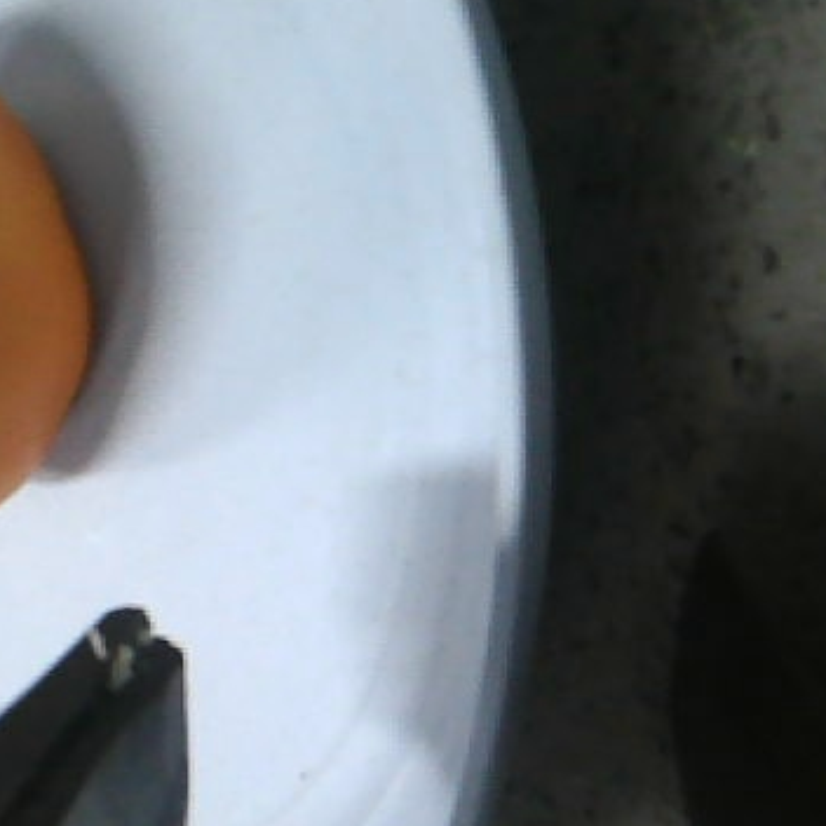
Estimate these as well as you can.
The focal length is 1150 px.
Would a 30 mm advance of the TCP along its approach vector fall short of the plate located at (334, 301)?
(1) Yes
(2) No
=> (1)
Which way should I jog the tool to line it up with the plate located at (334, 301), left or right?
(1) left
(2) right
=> (1)
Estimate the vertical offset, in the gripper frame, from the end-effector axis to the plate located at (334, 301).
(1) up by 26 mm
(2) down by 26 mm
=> (1)
